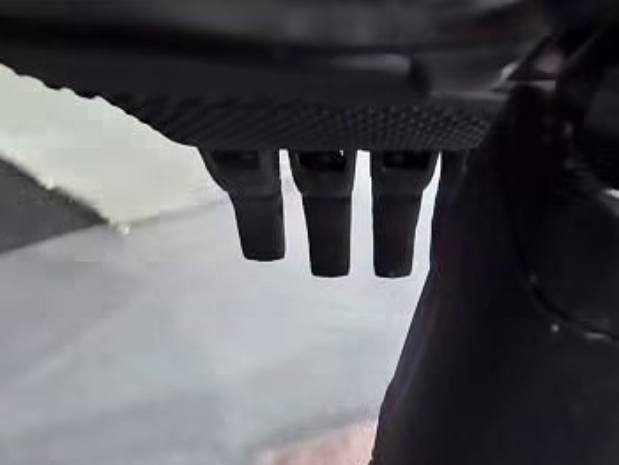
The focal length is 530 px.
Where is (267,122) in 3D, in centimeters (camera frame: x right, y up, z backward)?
(-0.5, 1.5, -8.1)

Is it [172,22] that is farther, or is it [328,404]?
[328,404]

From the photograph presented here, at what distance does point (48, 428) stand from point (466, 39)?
44.9cm

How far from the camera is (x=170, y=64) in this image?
2.49 inches

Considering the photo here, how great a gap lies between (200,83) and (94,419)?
15.98 inches

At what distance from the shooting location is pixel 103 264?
0.450 metres

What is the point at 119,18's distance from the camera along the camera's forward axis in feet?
0.188

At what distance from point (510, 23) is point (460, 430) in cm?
4.3

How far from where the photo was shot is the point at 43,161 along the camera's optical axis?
36.2 centimetres

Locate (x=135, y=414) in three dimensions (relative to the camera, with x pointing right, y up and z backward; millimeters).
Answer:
(-125, -134, -408)

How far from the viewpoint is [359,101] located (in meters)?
0.065

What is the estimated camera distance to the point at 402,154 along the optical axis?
114 mm

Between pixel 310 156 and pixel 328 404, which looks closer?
pixel 310 156

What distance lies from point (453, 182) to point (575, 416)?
0.079 metres

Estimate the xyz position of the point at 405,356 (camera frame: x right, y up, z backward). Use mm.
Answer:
(13, -16, -69)

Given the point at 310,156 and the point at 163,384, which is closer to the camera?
the point at 310,156

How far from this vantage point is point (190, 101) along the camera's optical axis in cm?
7.8

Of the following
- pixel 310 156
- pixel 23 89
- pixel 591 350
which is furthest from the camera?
pixel 23 89

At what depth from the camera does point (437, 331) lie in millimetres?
60

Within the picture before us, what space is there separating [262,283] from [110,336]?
120 mm

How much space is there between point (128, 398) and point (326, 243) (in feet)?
1.000

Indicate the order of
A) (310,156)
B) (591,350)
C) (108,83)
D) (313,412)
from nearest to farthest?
(591,350) → (108,83) → (310,156) → (313,412)

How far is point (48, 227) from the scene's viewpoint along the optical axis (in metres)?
0.448
